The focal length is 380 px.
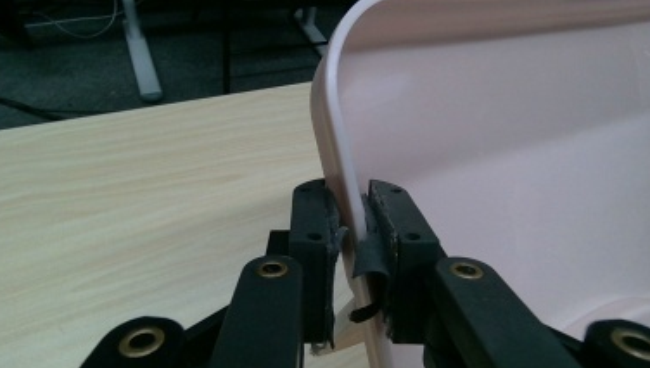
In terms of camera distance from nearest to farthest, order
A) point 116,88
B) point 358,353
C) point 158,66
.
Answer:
point 358,353, point 116,88, point 158,66

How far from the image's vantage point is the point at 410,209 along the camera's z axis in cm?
9.0

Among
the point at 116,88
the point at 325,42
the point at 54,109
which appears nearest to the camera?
the point at 54,109

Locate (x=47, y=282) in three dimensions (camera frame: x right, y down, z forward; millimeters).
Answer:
(-190, 67, 248)

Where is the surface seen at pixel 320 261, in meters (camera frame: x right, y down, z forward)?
(-0.001, 0.016, 0.077)

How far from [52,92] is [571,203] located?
1533mm

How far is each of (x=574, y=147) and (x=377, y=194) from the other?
0.481 feet

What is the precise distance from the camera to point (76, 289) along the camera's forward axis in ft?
0.817

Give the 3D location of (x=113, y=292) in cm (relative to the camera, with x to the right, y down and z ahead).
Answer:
(-14.6, 7.5, 25.2)

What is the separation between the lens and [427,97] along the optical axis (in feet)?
0.486

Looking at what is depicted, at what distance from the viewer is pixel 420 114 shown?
147 millimetres

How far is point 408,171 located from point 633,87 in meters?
0.144

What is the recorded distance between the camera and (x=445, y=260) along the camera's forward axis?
75 mm

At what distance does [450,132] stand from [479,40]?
0.042m

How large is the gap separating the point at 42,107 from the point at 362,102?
1.442m

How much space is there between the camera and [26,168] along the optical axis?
0.304 m

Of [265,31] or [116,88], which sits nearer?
[116,88]

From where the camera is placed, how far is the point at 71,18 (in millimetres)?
1531

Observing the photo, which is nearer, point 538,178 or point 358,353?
point 538,178

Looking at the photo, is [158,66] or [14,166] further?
[158,66]

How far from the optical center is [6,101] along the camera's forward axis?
119.1 centimetres

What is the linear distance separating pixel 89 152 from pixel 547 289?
1.163 ft

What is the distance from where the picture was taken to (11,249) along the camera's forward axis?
0.848 ft
